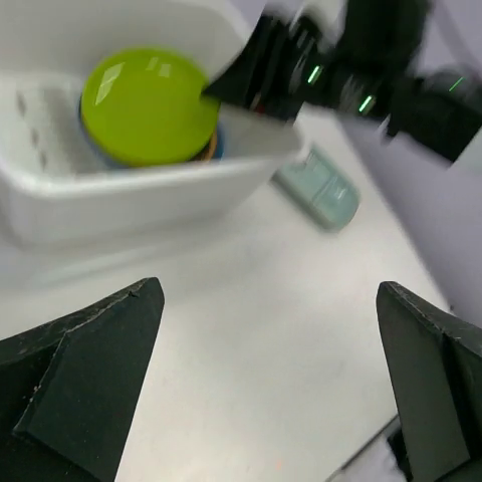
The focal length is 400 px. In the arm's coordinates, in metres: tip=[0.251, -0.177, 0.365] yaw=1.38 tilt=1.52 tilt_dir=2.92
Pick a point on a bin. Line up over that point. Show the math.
Bin: at (118, 201)
Going straight down, the gripper lands at: (90, 434)
Error right in the image ≈ -0.049 m (measured in the arm's xy plane; from this camera angle, the point appears right of the landing spot)
Error up in the image ≈ 0.183 m
Image right, in the arm's axes = (cos(yaw), sin(yaw)) = (cos(1.38), sin(1.38)) = (0.190, 0.982)
Image up, in the arm's axes = (-sin(yaw), cos(yaw)) = (-0.982, 0.190)
Move = error right * image right + error up * image up = -0.049 * (0.190, 0.982) + 0.183 * (-0.982, 0.190) = (-0.189, -0.013) m
Target = tip + move = (0.251, -0.177) + (-0.189, -0.013) = (0.062, -0.190) m
Distance to move = sqrt((-0.189)^2 + (-0.013)^2) = 0.189 m
Lined up before the move (within 0.02 m)? 0.189 >= 0.02, so no
